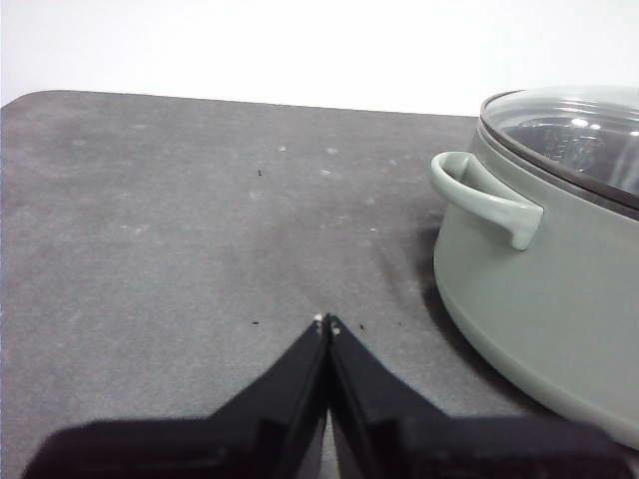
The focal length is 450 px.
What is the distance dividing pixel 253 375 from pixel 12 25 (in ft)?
2.175

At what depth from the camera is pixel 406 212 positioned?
460 millimetres

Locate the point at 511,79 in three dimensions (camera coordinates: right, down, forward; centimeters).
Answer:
(31.0, -27.0, 76.5)

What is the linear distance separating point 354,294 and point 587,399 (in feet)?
0.526

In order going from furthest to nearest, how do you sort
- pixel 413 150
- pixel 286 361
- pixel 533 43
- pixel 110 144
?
1. pixel 533 43
2. pixel 413 150
3. pixel 110 144
4. pixel 286 361

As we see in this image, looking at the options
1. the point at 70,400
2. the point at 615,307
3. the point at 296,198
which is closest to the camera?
the point at 615,307

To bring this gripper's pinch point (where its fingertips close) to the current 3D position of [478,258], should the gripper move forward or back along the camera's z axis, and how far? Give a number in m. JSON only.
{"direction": "forward", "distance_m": 0.122}

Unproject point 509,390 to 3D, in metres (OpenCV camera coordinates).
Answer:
(0.109, 0.090, 0.273)

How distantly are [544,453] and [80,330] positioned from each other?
0.289m

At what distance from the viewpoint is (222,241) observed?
379 mm

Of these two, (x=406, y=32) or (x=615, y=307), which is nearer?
(x=615, y=307)

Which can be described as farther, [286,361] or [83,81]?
[83,81]

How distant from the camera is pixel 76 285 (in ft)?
1.027

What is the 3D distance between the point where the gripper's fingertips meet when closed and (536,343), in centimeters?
14.8

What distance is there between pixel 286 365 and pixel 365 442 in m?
0.029

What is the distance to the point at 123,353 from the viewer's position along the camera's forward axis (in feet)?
0.879

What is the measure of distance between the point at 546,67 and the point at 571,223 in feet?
2.197

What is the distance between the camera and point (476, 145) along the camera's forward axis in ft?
0.880

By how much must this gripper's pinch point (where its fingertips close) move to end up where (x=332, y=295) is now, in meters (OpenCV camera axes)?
(0.004, 0.014, 0.200)

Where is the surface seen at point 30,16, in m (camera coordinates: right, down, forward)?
(-0.414, -0.313, 0.632)

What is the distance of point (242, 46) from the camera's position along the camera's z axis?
690 millimetres

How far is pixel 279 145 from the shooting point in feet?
1.907

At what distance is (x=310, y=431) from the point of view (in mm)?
98

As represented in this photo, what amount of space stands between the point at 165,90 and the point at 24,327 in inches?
20.50

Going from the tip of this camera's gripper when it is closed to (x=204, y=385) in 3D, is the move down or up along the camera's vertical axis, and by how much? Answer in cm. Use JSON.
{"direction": "down", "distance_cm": 5.5}

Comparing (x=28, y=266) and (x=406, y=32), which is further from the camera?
(x=406, y=32)

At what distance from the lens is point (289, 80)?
2.375 feet
